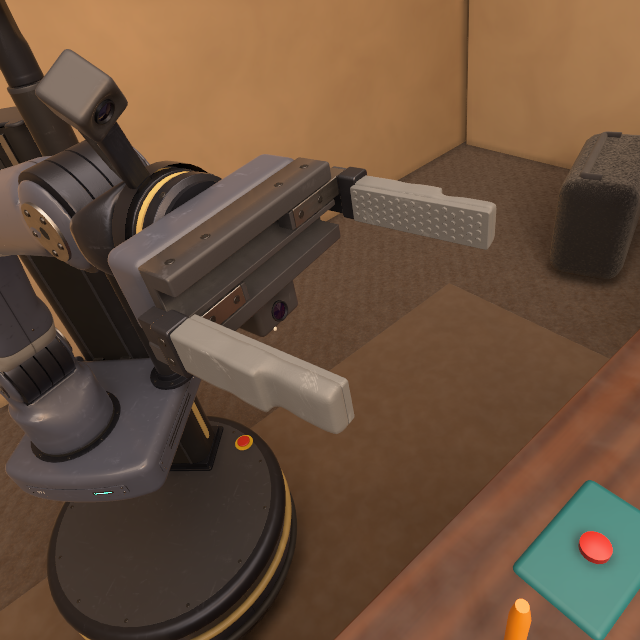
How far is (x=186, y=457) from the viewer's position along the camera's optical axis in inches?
51.16

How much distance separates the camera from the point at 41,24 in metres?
1.574

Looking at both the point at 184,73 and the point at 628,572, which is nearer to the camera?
the point at 628,572

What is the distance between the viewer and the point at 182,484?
1294 mm

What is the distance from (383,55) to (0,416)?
7.491ft

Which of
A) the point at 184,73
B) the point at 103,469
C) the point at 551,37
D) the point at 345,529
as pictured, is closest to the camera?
the point at 103,469

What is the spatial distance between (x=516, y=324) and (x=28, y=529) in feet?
5.725

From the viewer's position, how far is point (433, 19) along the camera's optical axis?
2.558 meters

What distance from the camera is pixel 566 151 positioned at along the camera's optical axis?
2.631 m

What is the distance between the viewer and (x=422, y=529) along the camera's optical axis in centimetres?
135.9

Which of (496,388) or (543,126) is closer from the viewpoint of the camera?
(496,388)

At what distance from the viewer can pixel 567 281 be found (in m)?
2.016

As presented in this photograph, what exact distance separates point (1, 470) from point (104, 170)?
1.853 metres

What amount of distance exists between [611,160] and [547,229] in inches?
18.36

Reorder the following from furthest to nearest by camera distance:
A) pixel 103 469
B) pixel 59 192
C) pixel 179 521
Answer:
pixel 179 521 > pixel 103 469 > pixel 59 192

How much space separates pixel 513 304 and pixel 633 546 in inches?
61.72

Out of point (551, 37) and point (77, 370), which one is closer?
point (77, 370)

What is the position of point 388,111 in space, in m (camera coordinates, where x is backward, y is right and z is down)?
(-2.628, 0.349, -1.064)

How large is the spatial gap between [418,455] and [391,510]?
193 millimetres

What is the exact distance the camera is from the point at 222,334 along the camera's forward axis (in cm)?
19.1

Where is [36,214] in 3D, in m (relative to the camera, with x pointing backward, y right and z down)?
(-0.297, -0.163, -0.061)

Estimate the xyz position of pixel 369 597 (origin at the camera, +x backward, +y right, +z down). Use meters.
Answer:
(-1.254, 0.120, 0.675)

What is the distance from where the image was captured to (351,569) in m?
1.311
